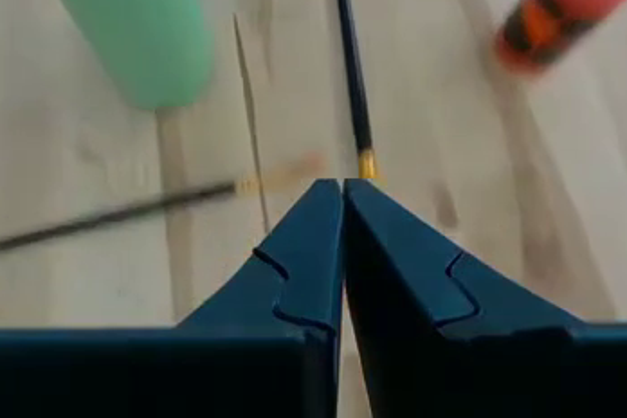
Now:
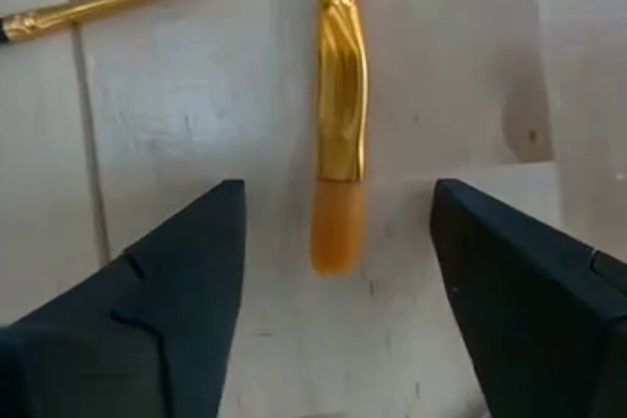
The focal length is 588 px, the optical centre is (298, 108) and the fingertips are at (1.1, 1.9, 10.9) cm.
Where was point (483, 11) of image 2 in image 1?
[423, 166]
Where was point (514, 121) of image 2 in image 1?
[441, 209]
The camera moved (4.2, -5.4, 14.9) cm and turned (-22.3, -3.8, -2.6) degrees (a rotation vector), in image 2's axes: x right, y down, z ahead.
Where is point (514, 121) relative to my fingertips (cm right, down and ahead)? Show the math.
In image 1: (441, 209)
Lens distortion: small
Without the rotation = (441, 209) rotated by (22.3, 3.8, 2.6) degrees = (485, -16)
Shift in y = -16 − 121 = -137 px
Pixels from centre = -16 − 108 = -124 px
Depth = (focal length × move down − pixels from centre × move ahead) ÷ shift = (588 × (-5.4) − (-124) × 14.9) ÷ (-137) = (-3175.2 − (-1847.6)) ÷ (-137) = -1327.6 ÷ (-137) = 9.7 cm
Right of the camera = (x − centre x) × depth ÷ focal length = (514 − 298) × 9.7 ÷ 588 = 3.6 cm
Down from the camera = (y − centre y) × depth ÷ focal length = (121 − 108) × 9.7 ÷ 588 = 0.2 cm
Offset = (right, down, depth) − fingertips = (3.6, 0.2, 9.7) − (1.1, 1.9, 10.9) = (2.5, -1.7, -1.2) cm
Is that point where the fingertips would close? no
